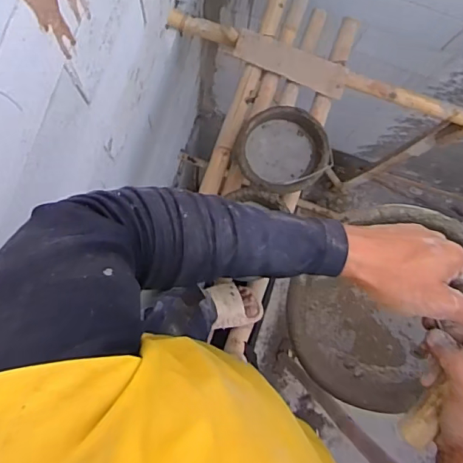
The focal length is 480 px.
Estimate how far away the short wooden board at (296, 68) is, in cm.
150.9
